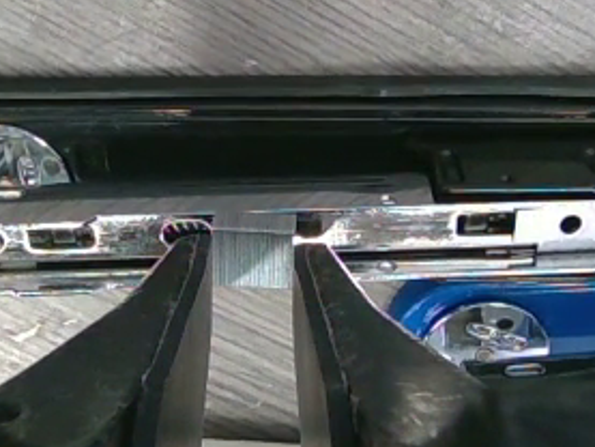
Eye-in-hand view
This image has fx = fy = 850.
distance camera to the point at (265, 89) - 171 millimeters
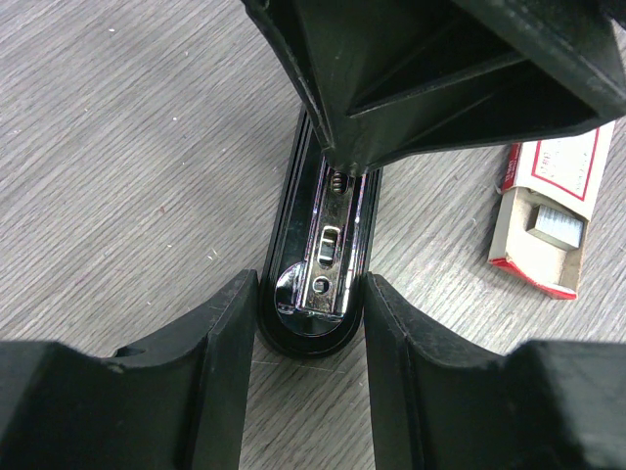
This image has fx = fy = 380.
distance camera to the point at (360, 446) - 144 millimeters
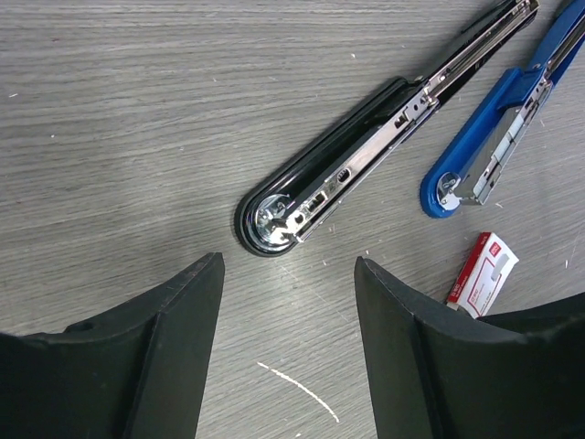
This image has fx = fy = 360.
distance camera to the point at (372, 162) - 212 millimeters
